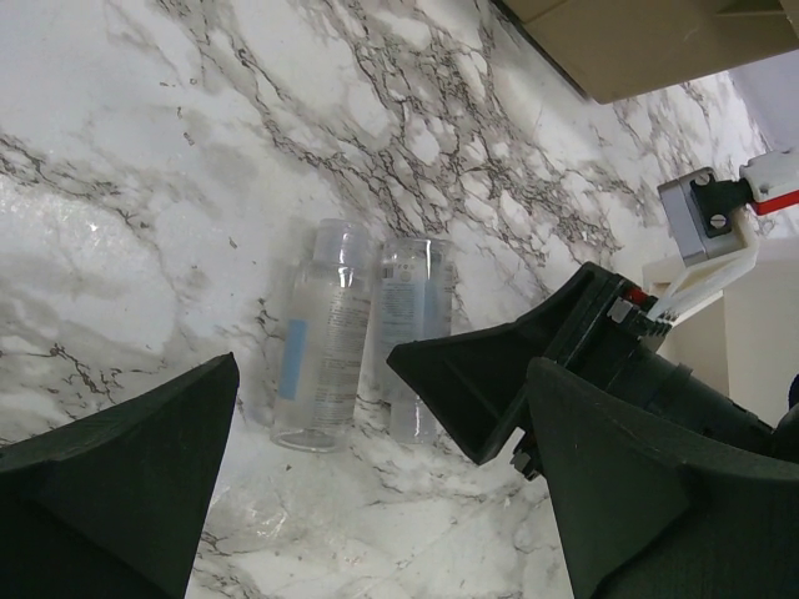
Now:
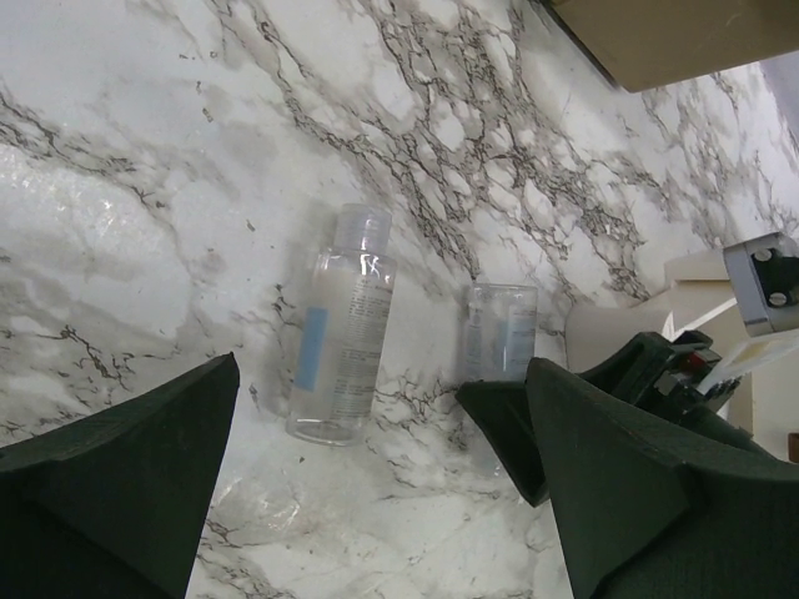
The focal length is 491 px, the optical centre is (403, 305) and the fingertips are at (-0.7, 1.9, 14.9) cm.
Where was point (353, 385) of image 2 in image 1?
[333, 393]
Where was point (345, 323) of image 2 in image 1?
[324, 334]
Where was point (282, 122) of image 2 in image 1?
[261, 143]
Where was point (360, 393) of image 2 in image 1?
[340, 401]
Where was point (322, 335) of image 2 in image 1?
[303, 345]
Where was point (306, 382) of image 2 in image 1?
[288, 392]
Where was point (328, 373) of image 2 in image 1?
[309, 382]
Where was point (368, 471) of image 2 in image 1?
[354, 477]
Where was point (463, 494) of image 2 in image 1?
[450, 498]
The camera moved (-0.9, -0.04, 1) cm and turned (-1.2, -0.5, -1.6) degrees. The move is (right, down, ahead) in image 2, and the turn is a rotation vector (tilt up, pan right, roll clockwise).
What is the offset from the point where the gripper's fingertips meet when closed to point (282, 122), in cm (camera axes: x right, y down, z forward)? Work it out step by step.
Same point in image 1: (261, 143)
Lens distortion: small
Without the rotation = (261, 143) rotated by (1.2, 0.5, 1.6) degrees = (269, 128)
Disparity in x = 269 - 282 = -13 px
Pixels from centre = 269 - 403 = -134 px
Depth = (focal length · move right - pixels from centre · move ahead) / disparity = (491 · (-0.9) - (-134) · 1) / (-13) = (-441.9 - (-134)) / (-13) = -307.9 / (-13) = 23.7 cm
Right of the camera = (x - centre x) · depth / focal length = (282 - 403) · 23.7 / 491 = -5.8 cm
Down from the camera = (y - centre y) · depth / focal length = (122 - 305) · 23.7 / 491 = -8.8 cm
Offset = (right, down, depth) - fingertips = (-5.8, -8.8, 23.7) - (-0.7, 1.9, 14.9) = (-5.1, -10.7, 8.8) cm
Between the fingers? no
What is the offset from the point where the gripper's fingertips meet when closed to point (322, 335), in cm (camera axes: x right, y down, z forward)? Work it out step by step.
Same point in image 1: (303, 345)
Lens distortion: small
Without the rotation = (303, 345) rotated by (1.2, 0.5, 1.6) degrees = (307, 332)
Disparity in x = 307 - 322 = -15 px
Pixels from centre = 307 - 403 = -96 px
Depth = (focal length · move right - pixels from centre · move ahead) / disparity = (491 · (-0.9) - (-96) · 1) / (-15) = (-441.9 - (-96)) / (-15) = -345.9 / (-15) = 23.1 cm
Right of the camera = (x - centre x) · depth / focal length = (322 - 403) · 23.1 / 491 = -3.8 cm
Down from the camera = (y - centre y) · depth / focal length = (335 - 305) · 23.1 / 491 = 1.4 cm
Offset = (right, down, depth) - fingertips = (-3.8, 1.4, 23.1) - (-0.7, 1.9, 14.9) = (-3.1, -0.5, 8.2) cm
Between the fingers? no
